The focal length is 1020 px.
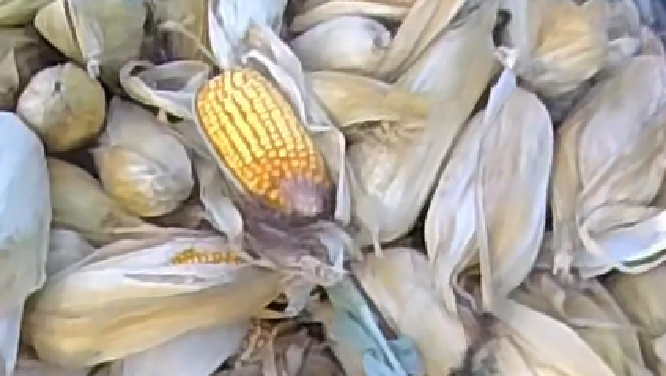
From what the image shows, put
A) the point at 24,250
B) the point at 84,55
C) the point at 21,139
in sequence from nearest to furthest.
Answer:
the point at 24,250 < the point at 21,139 < the point at 84,55

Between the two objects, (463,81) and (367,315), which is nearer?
(367,315)

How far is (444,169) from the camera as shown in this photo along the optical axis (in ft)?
2.214

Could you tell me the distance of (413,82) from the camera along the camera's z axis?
0.698 metres

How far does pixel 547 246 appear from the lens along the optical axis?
0.650 meters

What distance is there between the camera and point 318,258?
23.55 inches

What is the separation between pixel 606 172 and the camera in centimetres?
67.2

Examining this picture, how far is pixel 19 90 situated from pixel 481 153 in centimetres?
31.3

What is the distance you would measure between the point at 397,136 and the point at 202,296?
6.59 inches

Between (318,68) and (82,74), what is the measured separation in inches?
6.57

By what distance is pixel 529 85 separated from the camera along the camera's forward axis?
2.355 feet

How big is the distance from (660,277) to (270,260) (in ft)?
0.897

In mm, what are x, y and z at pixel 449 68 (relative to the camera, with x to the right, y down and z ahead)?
(79, -81, 698)

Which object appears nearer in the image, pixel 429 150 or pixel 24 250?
pixel 24 250

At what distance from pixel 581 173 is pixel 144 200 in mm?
282

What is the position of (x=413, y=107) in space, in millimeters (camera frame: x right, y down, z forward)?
(51, -52, 662)

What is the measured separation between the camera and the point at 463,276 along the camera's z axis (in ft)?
1.979

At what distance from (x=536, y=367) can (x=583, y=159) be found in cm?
16.3

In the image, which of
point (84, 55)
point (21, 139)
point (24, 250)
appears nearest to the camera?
point (24, 250)

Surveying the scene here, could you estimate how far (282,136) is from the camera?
2.122 feet

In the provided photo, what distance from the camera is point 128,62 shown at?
747 millimetres

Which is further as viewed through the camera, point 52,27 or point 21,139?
point 52,27

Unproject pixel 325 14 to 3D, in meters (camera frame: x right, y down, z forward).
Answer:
(-0.006, -0.131, 0.773)
